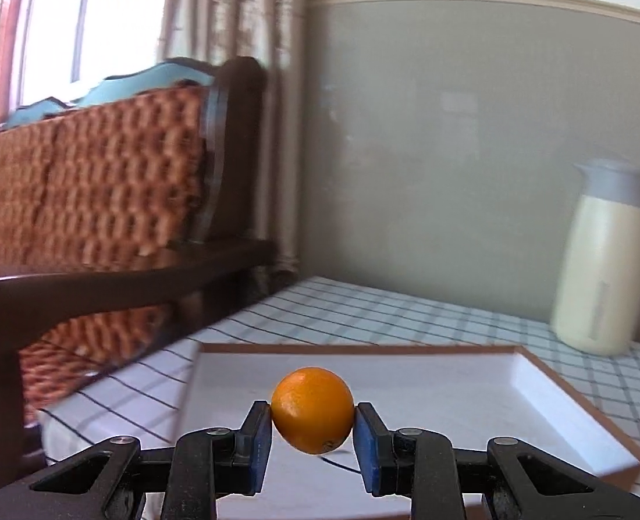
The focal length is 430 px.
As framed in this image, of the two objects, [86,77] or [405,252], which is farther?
[86,77]

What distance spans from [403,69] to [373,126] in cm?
12.1

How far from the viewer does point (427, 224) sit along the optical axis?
0.745 m

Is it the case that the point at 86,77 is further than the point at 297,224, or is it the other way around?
the point at 86,77

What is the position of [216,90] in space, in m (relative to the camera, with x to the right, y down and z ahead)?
(-0.173, -0.290, 0.682)

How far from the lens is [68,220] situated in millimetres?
807

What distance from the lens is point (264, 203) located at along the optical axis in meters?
0.808

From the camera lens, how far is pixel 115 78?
866mm

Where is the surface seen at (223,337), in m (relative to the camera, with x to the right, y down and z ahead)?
(-0.116, 0.092, 0.506)

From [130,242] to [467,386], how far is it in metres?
0.593

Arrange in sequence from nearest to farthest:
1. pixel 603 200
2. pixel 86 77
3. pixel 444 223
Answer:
pixel 603 200 < pixel 444 223 < pixel 86 77

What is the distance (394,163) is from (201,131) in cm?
33.8

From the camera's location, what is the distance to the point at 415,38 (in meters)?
0.699

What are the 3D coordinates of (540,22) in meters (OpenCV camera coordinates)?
(0.377, -0.421, 0.598)

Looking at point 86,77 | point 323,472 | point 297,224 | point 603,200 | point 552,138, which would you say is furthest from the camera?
point 86,77

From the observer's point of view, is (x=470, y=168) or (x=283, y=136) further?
(x=283, y=136)

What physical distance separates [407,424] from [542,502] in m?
0.306

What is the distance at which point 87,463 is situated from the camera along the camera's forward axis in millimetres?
76

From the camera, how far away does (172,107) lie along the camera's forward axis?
28.43 inches

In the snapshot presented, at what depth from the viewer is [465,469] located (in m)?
0.085

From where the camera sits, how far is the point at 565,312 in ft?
1.808

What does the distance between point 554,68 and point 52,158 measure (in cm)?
107.8

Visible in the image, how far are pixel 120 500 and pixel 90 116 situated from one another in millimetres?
969
